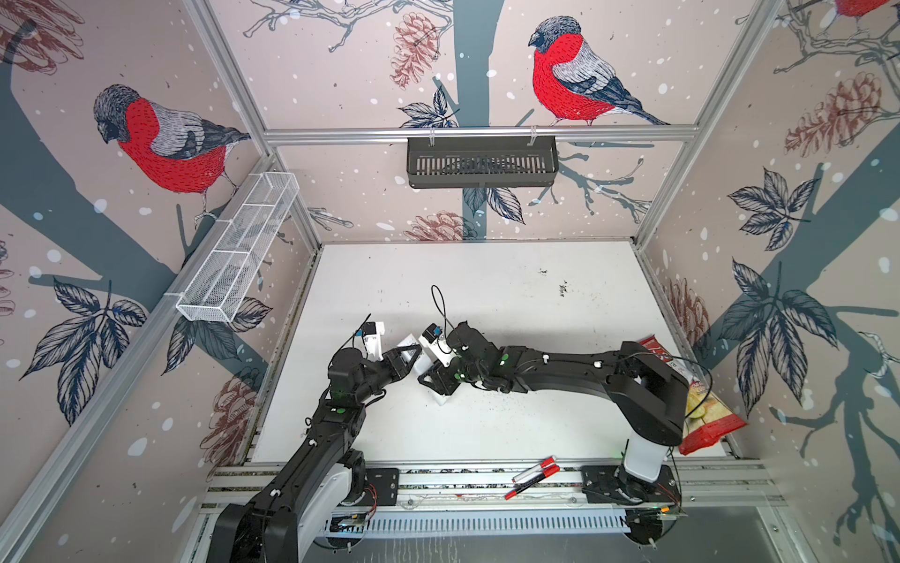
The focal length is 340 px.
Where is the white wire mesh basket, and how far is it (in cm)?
(224, 277), 74.9 cm
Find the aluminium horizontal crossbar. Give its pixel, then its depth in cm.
(264, 133), 94.8 cm
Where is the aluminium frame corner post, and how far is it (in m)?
(211, 29), 0.759 m
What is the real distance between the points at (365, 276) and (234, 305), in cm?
49.9
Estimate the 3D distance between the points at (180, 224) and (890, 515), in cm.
135.8
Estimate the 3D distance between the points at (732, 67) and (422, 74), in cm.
75.6
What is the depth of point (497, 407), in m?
0.866
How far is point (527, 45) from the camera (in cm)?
83.0
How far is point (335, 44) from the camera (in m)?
0.830
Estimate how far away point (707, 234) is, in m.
0.928
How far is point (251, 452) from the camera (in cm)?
81.7
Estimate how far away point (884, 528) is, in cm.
54.3
